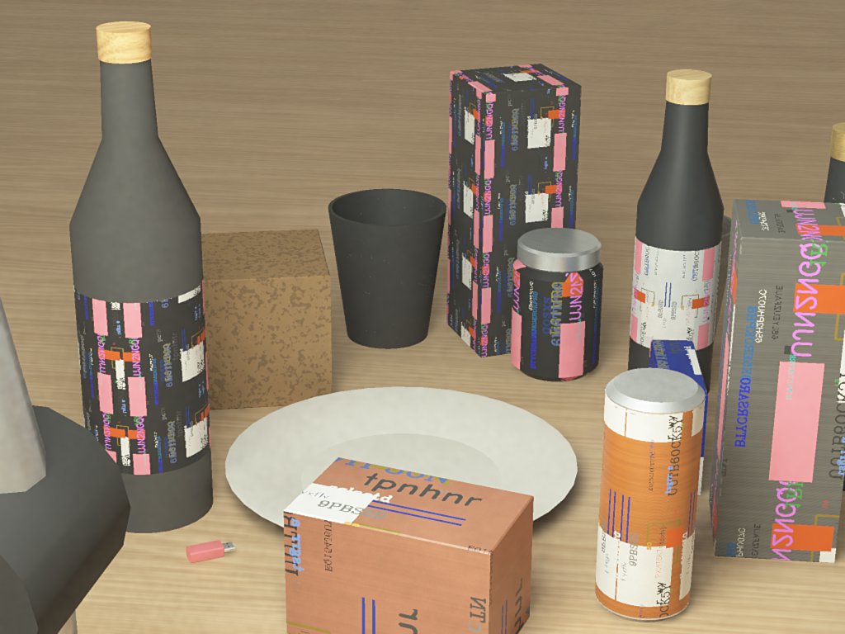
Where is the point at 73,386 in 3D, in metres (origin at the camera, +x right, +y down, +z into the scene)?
(-0.253, 0.050, 1.216)

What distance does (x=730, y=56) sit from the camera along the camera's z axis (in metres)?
2.183

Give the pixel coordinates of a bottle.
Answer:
(142, 300)

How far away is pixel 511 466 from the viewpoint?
1.090 meters

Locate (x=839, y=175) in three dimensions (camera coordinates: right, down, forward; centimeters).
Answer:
(25.2, -8.5, 101.6)

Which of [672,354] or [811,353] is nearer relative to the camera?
[811,353]

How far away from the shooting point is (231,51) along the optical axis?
7.183 ft

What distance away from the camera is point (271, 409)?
1182 millimetres

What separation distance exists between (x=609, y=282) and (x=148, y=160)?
564 mm

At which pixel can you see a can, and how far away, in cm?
(649, 493), 89.6 cm

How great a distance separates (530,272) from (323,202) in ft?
1.475

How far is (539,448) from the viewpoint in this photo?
3.608 feet

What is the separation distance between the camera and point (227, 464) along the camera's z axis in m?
1.067

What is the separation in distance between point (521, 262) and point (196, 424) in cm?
30.5

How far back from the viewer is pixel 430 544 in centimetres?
86.0

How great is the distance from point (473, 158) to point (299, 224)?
357 mm

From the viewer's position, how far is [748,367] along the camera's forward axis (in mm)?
951

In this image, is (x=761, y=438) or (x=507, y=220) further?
(x=507, y=220)

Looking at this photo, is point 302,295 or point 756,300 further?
point 302,295
